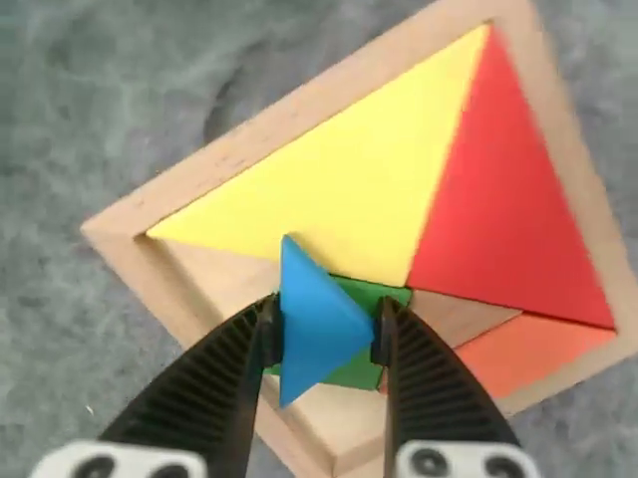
Which is the closer of the two, the spot at <129, 311> or the square wooden tray at <329, 90>?
Answer:
The square wooden tray at <329, 90> is the nearer one.
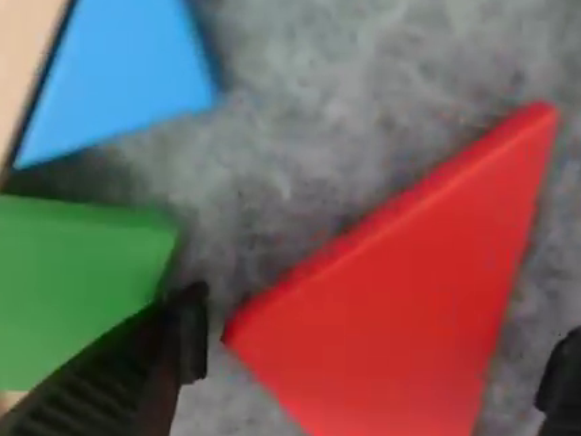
Which is the closer of the two, the red triangle at <413, 316> or the blue triangle at <121, 44>?
Answer:
The blue triangle is the nearer one.
